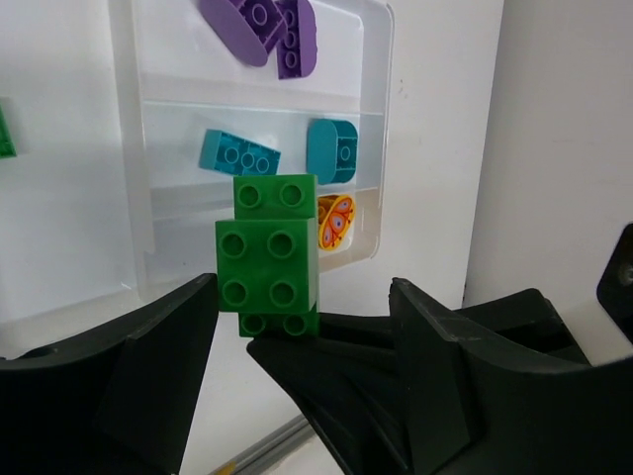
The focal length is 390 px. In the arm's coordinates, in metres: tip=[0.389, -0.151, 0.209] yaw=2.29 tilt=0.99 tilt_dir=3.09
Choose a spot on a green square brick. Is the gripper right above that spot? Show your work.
Green square brick: pixel (267, 256)
Where the gripper would land: (300, 284)
Offset right in the picture ≈ -0.019 m
Offset up in the picture ≈ 0.016 m
Picture right, in the arm's axes = (cos(yaw), sin(yaw)) = (cos(2.29), sin(2.29)) = (-0.659, 0.752)
Picture up, in the arm's axes = (-sin(yaw), cos(yaw)) = (-0.752, -0.659)
Move = offset right × picture right + offset up × picture up = -0.019 × (-0.659, 0.752) + 0.016 × (-0.752, -0.659) = (0.000, -0.025) m
Target = tip + move = (0.389, -0.151) + (0.000, -0.025) = (0.389, -0.176) m
Length of the move = √(0.000² + (-0.025)²) = 0.025 m
Lined up (within 0.02 m)? 0.025 ≥ 0.02, so no
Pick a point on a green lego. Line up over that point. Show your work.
Green lego: pixel (7, 150)
Where the gripper would land: (300, 284)
Offset right in the picture ≈ -0.059 m
Offset up in the picture ≈ 0.048 m
Picture right, in the arm's axes = (cos(yaw), sin(yaw)) = (cos(2.29), sin(2.29)) = (-0.659, 0.752)
Picture up, in the arm's axes = (-sin(yaw), cos(yaw)) = (-0.752, -0.659)
Move = offset right × picture right + offset up × picture up = -0.059 × (-0.659, 0.752) + 0.048 × (-0.752, -0.659) = (0.003, -0.076) m
Target = tip + move = (0.389, -0.151) + (0.003, -0.076) = (0.392, -0.227) m
Length of the move = √(0.003² + (-0.076)²) = 0.076 m
Lined up already (within 0.02 m)? 0.076 ≥ 0.02, so no
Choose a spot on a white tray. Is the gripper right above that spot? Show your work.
White tray: pixel (183, 86)
Where the gripper would land: (300, 284)
Offset right in the picture ≈ 0.056 m, ignoring height (the point only appears left of the landing spot because of the viewpoint)
Offset up in the picture ≈ 0.094 m
Picture right, in the arm's axes = (cos(yaw), sin(yaw)) = (cos(2.29), sin(2.29)) = (-0.659, 0.752)
Picture up, in the arm's axes = (-sin(yaw), cos(yaw)) = (-0.752, -0.659)
Move = offset right × picture right + offset up × picture up = 0.056 × (-0.659, 0.752) + 0.094 × (-0.752, -0.659) = (-0.108, -0.020) m
Target = tip + move = (0.389, -0.151) + (-0.108, -0.020) = (0.281, -0.171) m
Length of the move = √((-0.108)² + (-0.020)²) = 0.110 m
Lined up (within 0.02 m)? 0.110 ≥ 0.02, so no
